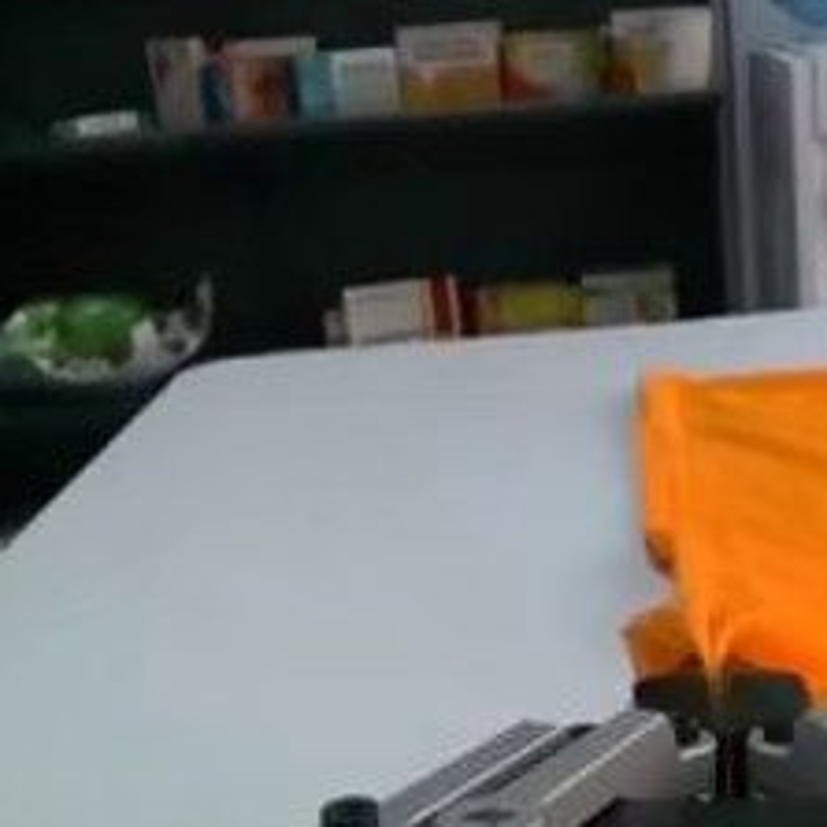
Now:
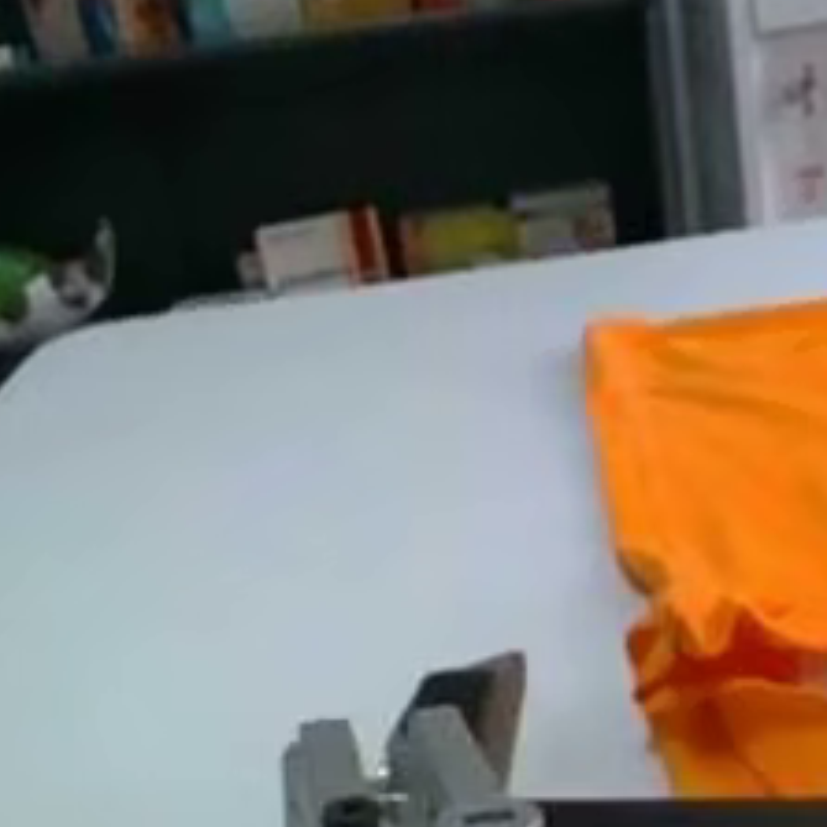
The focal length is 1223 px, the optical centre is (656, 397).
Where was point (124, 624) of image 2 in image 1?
[263, 586]
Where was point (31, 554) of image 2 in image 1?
[186, 533]
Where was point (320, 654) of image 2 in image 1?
[417, 614]
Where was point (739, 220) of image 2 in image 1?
[791, 305]
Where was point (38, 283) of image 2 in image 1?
[144, 327]
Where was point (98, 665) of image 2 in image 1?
[245, 613]
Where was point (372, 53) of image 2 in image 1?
[463, 135]
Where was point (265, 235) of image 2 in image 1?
[351, 295]
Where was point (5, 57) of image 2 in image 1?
[130, 121]
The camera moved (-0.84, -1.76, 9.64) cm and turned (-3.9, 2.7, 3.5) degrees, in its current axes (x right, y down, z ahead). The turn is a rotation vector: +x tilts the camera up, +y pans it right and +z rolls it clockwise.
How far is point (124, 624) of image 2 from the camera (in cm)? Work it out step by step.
In image 1: (263, 586)
Lens distortion: small
Without the rotation = (263, 586) rotated by (3.9, -2.7, -3.5) degrees = (212, 529)
Shift in y = 529 - 624 = -95 px
Pixels from centre = 529 - 397 = 132 px
Depth = (focal length · move down - pixels from centre · move ahead) / shift = (1223 · (-1.76) - 132 · 9.64) / (-95) = (-2152.48 - 1272.48) / (-95) = -3424.96 / (-95) = 36.1 cm
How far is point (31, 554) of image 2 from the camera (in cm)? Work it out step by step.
In image 1: (186, 533)
Lens distortion: small
Without the rotation = (186, 533) rotated by (3.9, -2.7, -3.5) degrees = (129, 482)
Shift in x = 129 - 31 = 98 px
Pixels from centre = 129 - 656 = -527 px
Depth = (focal length · move right - pixels from centre · move ahead) / shift = (1223 · (-0.84) - (-527) · 9.64) / 98 = (-1027.32 - (-5080.28)) / 98 = 4052.96 / 98 = 41.4 cm
